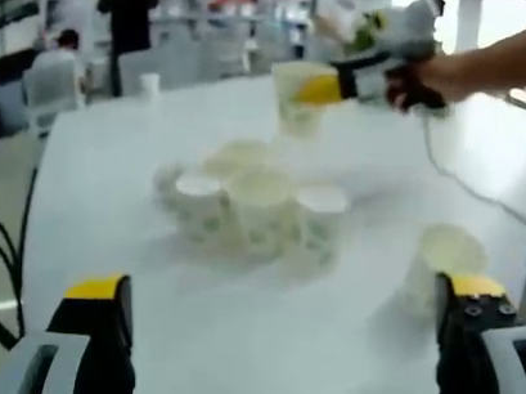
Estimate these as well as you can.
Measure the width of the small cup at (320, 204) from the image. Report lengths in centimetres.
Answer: 4.6
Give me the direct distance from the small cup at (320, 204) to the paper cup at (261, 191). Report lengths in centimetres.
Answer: 6.1
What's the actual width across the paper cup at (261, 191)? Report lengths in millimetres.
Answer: 57
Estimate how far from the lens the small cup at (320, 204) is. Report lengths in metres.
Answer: 0.262
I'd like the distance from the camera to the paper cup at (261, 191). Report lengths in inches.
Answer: 10.9
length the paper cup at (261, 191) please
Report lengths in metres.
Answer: 0.098
